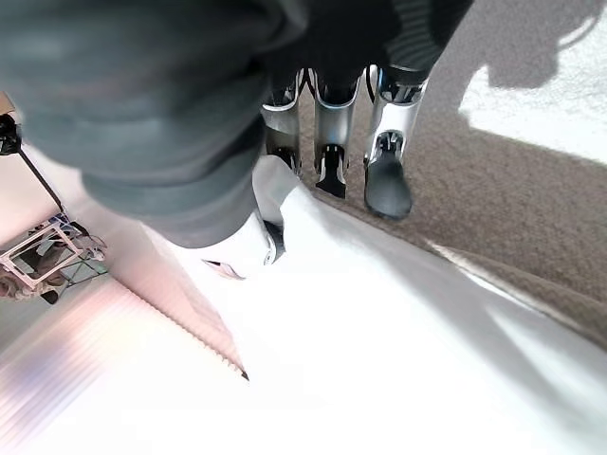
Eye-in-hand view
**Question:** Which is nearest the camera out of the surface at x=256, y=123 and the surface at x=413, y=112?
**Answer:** the surface at x=256, y=123

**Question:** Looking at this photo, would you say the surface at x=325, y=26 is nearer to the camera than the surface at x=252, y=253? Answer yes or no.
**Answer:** yes

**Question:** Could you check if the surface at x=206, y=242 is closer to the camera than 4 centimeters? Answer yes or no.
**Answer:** no

